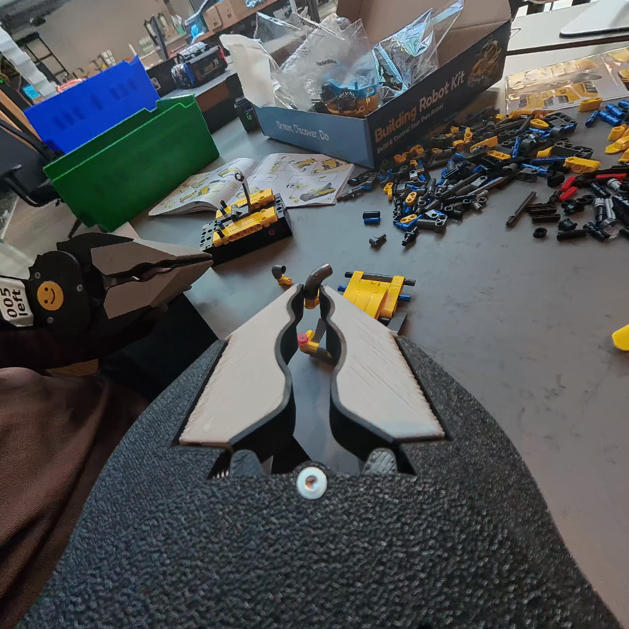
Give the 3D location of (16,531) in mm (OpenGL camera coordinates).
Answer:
(-178, -130, -158)

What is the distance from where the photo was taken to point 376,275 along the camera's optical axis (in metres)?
0.207

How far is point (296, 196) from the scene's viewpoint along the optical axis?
0.345 meters

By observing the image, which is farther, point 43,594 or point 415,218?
point 415,218

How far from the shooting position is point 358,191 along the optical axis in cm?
30.1

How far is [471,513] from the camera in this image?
48mm

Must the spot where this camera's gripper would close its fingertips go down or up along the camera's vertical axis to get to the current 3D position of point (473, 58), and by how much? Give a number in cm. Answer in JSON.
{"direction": "up", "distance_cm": 28.4}

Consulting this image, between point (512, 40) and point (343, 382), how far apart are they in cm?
65.6

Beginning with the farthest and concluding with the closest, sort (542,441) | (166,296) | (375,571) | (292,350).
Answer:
(166,296) → (542,441) → (292,350) → (375,571)

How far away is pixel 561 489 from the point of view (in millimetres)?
116

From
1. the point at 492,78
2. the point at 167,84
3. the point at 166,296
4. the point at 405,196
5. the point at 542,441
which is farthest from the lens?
the point at 167,84

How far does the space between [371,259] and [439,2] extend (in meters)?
0.442

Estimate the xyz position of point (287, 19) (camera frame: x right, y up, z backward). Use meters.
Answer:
(-0.033, 0.360, -0.322)

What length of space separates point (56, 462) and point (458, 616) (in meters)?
0.268

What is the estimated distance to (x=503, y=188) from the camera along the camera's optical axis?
0.779 ft

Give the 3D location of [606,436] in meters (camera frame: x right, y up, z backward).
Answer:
(0.134, -0.056, -0.121)

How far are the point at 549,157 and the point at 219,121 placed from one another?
74.3 cm

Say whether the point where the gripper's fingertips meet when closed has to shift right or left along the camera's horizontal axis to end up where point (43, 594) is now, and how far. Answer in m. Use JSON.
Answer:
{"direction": "left", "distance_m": 0.042}

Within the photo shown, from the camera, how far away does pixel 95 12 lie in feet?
13.654

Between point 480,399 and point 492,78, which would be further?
point 492,78

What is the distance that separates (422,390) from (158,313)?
265 mm

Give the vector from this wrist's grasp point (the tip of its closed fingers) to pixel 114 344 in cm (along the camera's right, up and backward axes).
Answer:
(-24.3, -5.1, -16.8)

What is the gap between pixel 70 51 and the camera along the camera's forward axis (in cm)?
421.2

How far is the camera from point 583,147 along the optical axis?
225 millimetres

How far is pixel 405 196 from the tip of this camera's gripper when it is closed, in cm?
17.7

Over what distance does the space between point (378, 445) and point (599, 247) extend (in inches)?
8.65

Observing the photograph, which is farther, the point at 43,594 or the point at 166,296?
the point at 166,296
